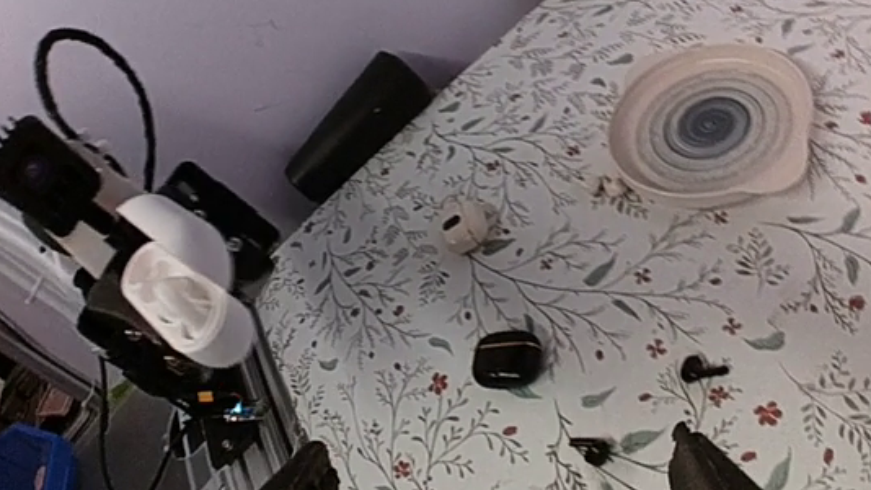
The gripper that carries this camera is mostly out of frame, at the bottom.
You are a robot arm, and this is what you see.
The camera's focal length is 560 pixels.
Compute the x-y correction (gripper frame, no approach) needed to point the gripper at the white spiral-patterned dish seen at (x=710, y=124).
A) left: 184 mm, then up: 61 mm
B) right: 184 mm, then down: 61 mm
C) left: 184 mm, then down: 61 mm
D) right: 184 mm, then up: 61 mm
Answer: B
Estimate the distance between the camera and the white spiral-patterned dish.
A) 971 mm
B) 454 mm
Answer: B
